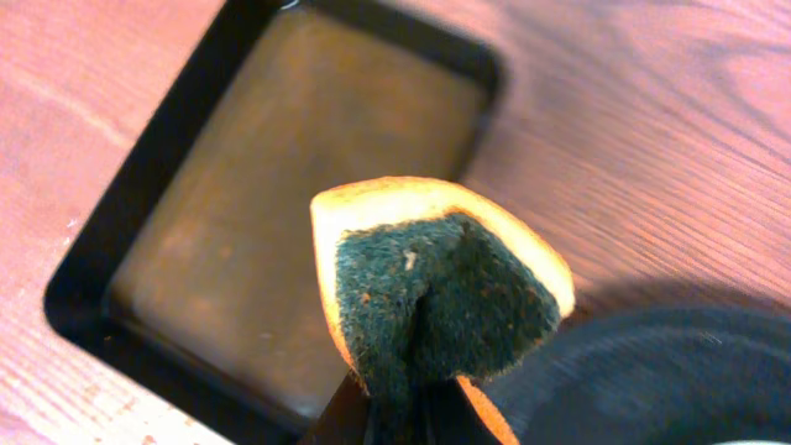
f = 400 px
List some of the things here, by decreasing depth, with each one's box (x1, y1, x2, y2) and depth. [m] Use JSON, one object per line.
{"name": "black rectangular tray", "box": [44, 0, 502, 444], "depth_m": 0.244}
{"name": "black round plate", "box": [482, 308, 791, 445], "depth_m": 0.241}

